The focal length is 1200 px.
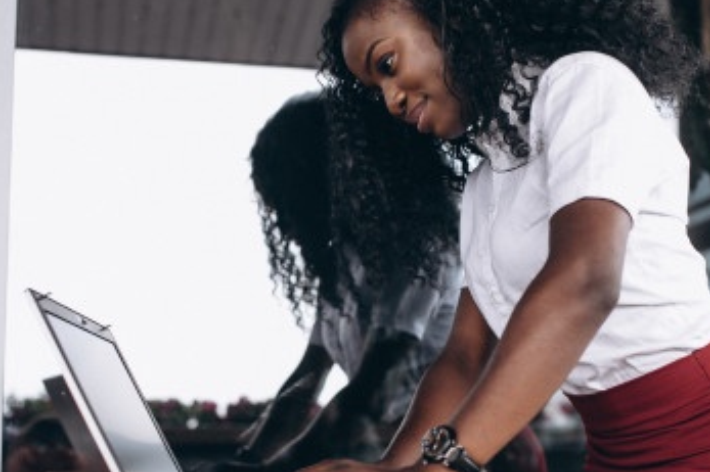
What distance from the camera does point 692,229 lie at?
3.43 meters

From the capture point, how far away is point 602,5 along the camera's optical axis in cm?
191

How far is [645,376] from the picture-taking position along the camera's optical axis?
165 cm

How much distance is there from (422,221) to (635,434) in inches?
38.4

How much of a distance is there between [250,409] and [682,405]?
1.29m

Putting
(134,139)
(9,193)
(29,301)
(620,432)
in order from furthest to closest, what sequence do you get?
(134,139) → (9,193) → (620,432) → (29,301)

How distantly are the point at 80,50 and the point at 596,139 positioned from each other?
61.1 inches

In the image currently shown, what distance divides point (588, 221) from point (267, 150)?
1.44m

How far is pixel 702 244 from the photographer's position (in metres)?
3.44

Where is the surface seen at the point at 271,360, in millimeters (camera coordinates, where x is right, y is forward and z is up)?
(-190, 2719, -284)

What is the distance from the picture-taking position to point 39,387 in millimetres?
2467

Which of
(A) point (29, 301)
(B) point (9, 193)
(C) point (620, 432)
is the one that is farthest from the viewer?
(B) point (9, 193)

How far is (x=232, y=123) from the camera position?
2.81m

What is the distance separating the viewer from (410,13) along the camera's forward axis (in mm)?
1923

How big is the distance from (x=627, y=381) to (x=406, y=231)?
0.95m

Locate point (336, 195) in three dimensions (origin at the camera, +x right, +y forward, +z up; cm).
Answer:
(-4, 270, 9)

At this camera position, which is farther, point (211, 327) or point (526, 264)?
point (211, 327)

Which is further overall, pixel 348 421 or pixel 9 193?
pixel 348 421

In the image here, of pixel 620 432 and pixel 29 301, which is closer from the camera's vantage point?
pixel 29 301

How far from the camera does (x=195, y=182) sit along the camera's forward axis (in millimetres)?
2755

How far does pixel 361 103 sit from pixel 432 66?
394mm

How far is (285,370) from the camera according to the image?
8.95ft

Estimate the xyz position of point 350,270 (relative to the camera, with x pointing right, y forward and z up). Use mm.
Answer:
(-10, 2857, -83)
